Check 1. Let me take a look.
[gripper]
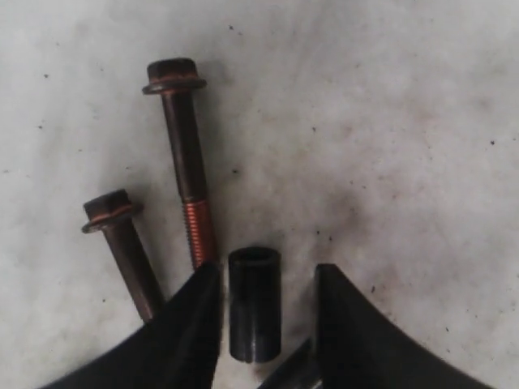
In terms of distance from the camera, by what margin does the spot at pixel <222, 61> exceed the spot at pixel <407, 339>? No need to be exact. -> 6 cm
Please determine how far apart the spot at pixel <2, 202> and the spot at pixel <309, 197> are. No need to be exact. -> 11 cm
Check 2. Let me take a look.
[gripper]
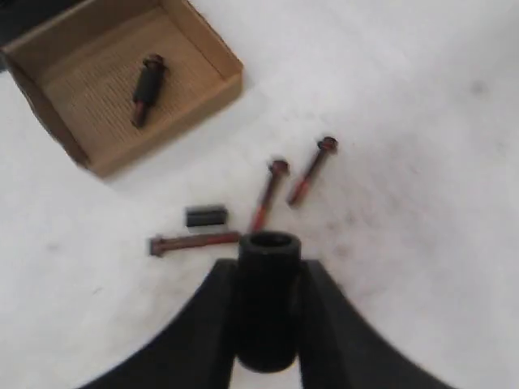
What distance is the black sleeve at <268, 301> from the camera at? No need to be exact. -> 10 cm
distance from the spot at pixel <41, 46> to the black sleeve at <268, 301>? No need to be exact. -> 38 cm
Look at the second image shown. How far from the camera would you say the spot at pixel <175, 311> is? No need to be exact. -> 32 cm
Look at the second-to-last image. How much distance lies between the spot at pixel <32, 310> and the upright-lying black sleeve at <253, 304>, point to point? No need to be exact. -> 9 cm
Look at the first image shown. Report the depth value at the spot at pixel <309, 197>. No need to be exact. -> 14 cm
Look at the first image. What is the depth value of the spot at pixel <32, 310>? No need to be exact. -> 15 cm
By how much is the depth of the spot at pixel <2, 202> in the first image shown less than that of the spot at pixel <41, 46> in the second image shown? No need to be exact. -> 23 cm
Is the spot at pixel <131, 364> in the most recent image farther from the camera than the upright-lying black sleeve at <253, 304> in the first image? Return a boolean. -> false
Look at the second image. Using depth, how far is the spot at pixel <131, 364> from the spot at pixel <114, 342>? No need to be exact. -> 27 cm
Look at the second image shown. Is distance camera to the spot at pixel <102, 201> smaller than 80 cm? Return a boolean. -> true
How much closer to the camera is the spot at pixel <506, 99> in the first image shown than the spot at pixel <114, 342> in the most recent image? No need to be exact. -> 18 cm
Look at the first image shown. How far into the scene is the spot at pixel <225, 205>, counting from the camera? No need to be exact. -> 14 cm
